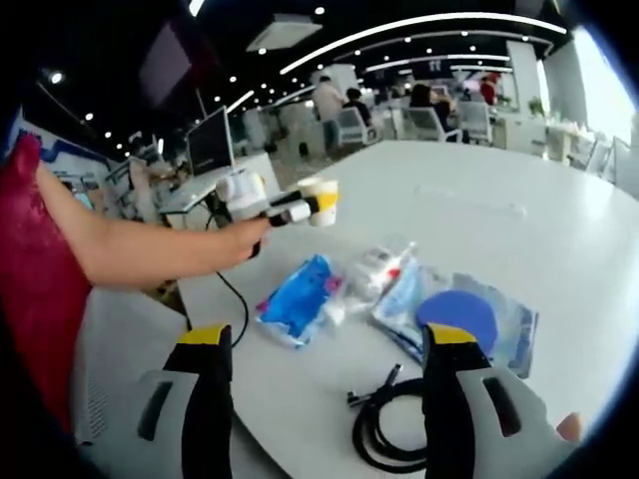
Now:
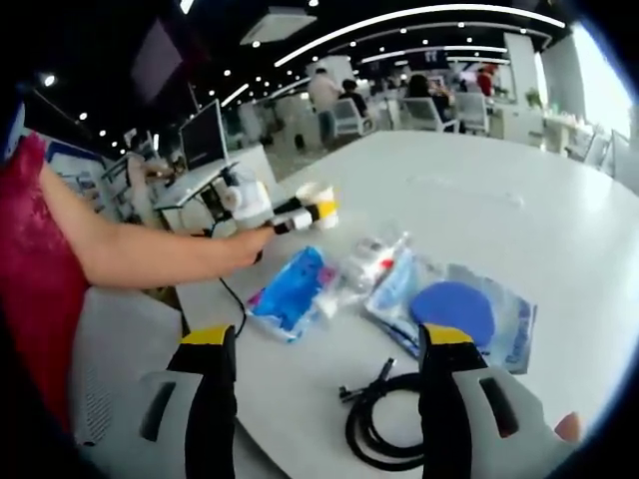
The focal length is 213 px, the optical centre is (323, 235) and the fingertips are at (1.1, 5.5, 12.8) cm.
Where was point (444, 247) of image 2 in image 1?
[449, 257]
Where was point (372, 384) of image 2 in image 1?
[380, 390]
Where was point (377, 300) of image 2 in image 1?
[384, 308]
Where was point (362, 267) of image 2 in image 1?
[370, 276]
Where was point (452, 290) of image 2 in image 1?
[457, 299]
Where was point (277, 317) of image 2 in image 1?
[285, 324]
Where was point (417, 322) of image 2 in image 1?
[423, 329]
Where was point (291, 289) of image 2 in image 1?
[299, 297]
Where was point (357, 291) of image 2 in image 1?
[365, 300]
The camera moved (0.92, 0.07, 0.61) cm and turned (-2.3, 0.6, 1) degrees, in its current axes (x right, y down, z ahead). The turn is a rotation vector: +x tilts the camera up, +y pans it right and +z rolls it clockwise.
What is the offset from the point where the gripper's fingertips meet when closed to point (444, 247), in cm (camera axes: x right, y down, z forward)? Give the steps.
In image 1: (449, 257)
Lens distortion: too large to triangulate
Depth by eye ≈ 29.6 cm
Right of the camera ≈ 19.1 cm
Down from the camera ≈ 2.0 cm
Offset = (right, down, depth) - fingertips = (19.1, 2.0, 29.6) - (1.1, 5.5, 12.8) = (18.0, -3.5, 16.8) cm
Would the fingertips close on that exact spot? no
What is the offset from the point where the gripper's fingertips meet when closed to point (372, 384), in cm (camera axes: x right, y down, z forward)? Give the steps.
In image 1: (380, 390)
Lens distortion: too large to triangulate
Depth by eye ≈ 16.3 cm
Right of the camera ≈ 4.7 cm
Down from the camera ≈ 14.3 cm
Offset = (right, down, depth) - fingertips = (4.7, 14.3, 16.3) - (1.1, 5.5, 12.8) = (3.6, 8.8, 3.5) cm
Would the fingertips close on that exact spot? no
